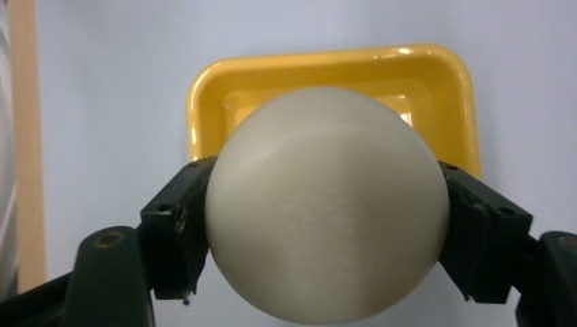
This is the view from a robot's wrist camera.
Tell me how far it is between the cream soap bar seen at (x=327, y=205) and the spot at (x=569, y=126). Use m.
About 0.188 metres.
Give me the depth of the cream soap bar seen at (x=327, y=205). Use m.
About 0.066 metres.
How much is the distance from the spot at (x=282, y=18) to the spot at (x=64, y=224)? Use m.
About 0.170 metres.
